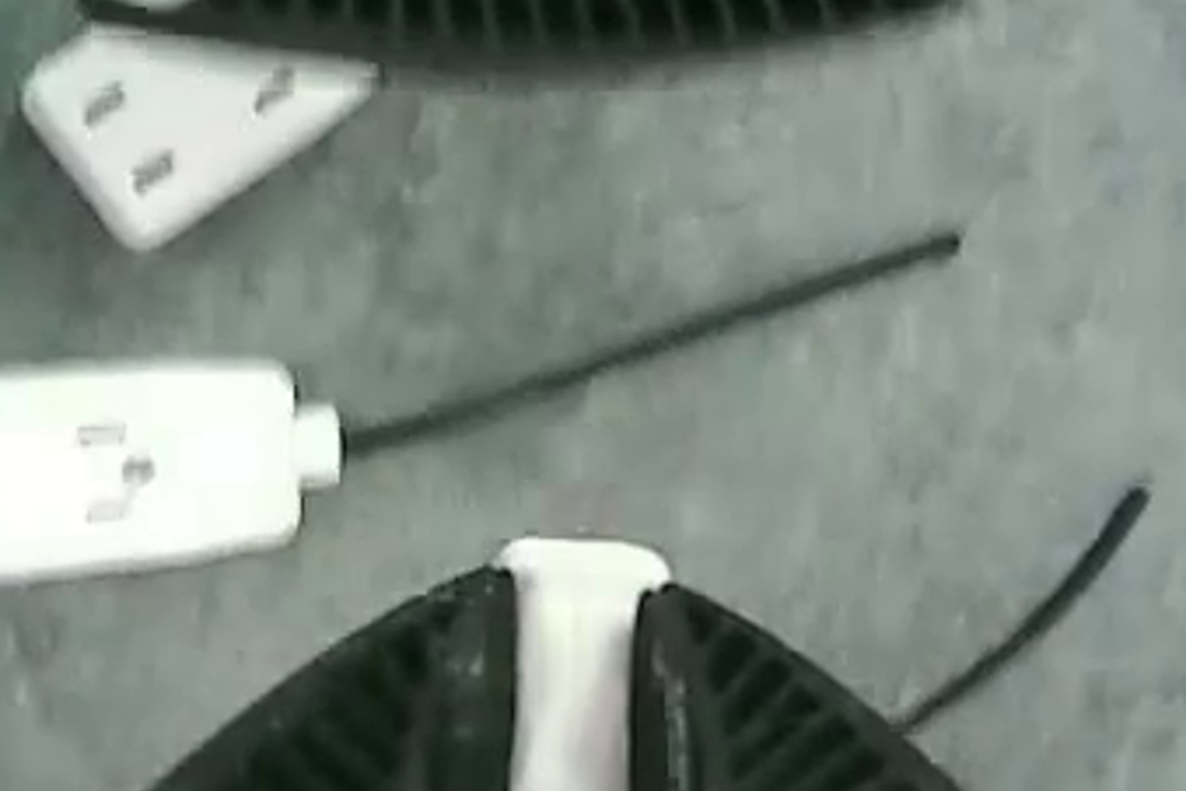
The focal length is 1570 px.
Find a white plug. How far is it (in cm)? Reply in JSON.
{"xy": [96, 467], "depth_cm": 24.0}
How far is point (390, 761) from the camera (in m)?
0.108
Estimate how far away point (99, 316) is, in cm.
25.5
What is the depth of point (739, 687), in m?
0.117
